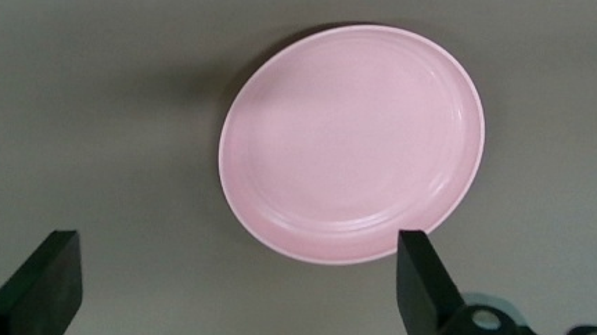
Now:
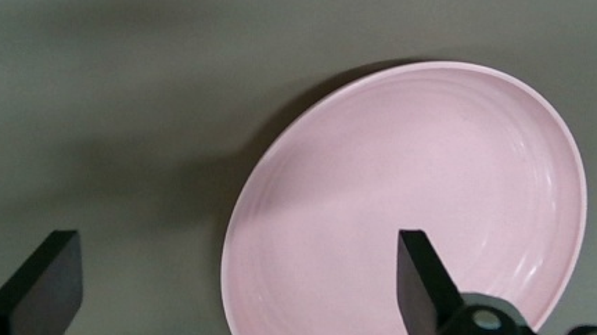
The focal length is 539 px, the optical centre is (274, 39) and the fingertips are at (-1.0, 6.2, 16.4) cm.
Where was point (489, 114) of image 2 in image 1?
[422, 69]
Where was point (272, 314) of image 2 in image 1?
[250, 176]
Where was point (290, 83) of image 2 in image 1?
[285, 26]
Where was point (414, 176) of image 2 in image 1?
[365, 104]
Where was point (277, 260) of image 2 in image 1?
[260, 140]
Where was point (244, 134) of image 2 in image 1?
[250, 53]
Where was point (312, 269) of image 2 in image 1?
[283, 152]
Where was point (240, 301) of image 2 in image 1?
[230, 160]
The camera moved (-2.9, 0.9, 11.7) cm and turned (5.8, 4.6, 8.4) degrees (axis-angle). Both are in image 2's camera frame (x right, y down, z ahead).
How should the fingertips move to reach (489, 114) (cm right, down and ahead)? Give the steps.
In image 1: (422, 69)
Lens distortion: small
Without the rotation = (422, 69) rotated by (-5.8, -4.6, -8.4) degrees = (384, 104)
Disparity in x = 384 − 489 = -105 px
Pixels from centre = 384 − 274 = 110 px
Depth = (focal length × move right − pixels from centre × move ahead) ÷ disparity = (539 × (-2.9) − 110 × 11.7) ÷ (-105) = (-1563.1 − 1287) ÷ (-105) = -2850.1 ÷ (-105) = 27.1 cm
Right of the camera = (x − centre x) × depth ÷ focal length = (489 − 274) × 27.1 ÷ 539 = 10.8 cm
Down from the camera = (y − centre y) × depth ÷ focal length = (114 − 39) × 27.1 ÷ 539 = 3.8 cm
Offset = (right, down, depth) − fingertips = (10.8, 3.8, 27.1) − (-1.0, 6.2, 16.4) = (11.8, -2.4, 10.7) cm
If I closed now, would that point be between the fingertips? no
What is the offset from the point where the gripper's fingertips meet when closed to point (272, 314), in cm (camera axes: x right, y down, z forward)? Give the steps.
In image 1: (250, 176)
Lens distortion: small
Without the rotation = (250, 176) rotated by (-5.8, -4.6, -8.4) degrees = (230, 242)
Disparity in y = 242 − 314 = -72 px
Pixels from centre = 242 − 39 = 203 px
Depth = (focal length × move down − pixels from centre × move ahead) ÷ disparity = (539 × 0.9 − 203 × 11.7) ÷ (-72) = (485.1 − 2375.1) ÷ (-72) = -1890 ÷ (-72) = 26.2 cm
Right of the camera = (x − centre x) × depth ÷ focal length = (272 − 274) × 26.2 ÷ 539 = -0.1 cm
Down from the camera = (y − centre y) × depth ÷ focal length = (314 − 39) × 26.2 ÷ 539 = 13.4 cm
Offset = (right, down, depth) − fingertips = (-0.1, 13.4, 26.2) − (-1.0, 6.2, 16.4) = (0.9, 7.2, 9.8) cm
If I closed now, would that point be between the fingertips? no
